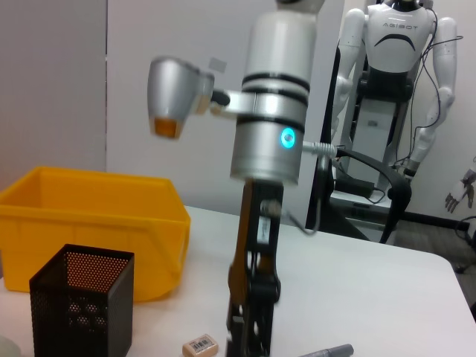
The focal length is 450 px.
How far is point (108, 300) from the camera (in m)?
0.386
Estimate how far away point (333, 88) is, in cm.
152.9
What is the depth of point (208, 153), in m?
0.846
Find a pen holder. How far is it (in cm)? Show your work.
Position in the image: (82, 308)
Endpoints: (30, 300), (132, 300)
Span in pixels = 132 − 30 = 102 px
True span ≈ 9.4 cm
Depth = focal length × true span / span in pixels = 450 × 9.4 / 102 = 41.5 cm
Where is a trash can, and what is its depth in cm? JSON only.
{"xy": [97, 224], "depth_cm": 50.5}
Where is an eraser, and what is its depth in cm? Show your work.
Position in the image: (201, 346)
Endpoints: (183, 345), (218, 345)
Span in pixels = 218 − 183 = 35 px
True span ≈ 3.6 cm
Depth = focal length × true span / span in pixels = 450 × 3.6 / 35 = 46.3 cm
